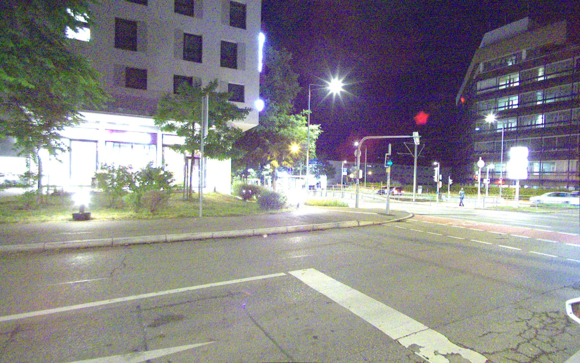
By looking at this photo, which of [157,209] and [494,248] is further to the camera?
[157,209]

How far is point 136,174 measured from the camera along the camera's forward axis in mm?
11461

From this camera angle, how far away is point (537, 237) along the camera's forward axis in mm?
8697

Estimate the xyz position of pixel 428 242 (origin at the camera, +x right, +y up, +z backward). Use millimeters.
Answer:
(3424, -1413, -7481)

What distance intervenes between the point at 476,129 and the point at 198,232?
64423 millimetres

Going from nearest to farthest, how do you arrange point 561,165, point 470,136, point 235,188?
1. point 235,188
2. point 561,165
3. point 470,136

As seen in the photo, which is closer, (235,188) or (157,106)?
(157,106)

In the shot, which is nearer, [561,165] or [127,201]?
[127,201]

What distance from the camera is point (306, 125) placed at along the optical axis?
28486 mm

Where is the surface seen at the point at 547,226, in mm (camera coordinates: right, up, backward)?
(9660, -1560, -11268)

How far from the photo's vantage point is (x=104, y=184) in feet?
33.5

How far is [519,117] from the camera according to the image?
52.7 meters

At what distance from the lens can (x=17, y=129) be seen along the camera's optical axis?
26.6 ft

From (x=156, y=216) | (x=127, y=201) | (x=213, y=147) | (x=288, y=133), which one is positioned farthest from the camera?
(x=288, y=133)

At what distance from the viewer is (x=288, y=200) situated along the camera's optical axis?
13526 millimetres

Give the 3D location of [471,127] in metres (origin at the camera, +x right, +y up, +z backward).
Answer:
(36.61, 10.99, -60.88)

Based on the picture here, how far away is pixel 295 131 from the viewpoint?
30.4 m

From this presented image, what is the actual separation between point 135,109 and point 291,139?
1600cm

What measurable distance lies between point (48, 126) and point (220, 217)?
6.96 m

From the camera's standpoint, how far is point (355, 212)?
43.2 ft

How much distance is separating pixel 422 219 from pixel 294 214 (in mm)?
5955

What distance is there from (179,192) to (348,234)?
10.8 metres

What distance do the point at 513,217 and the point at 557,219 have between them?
185 centimetres
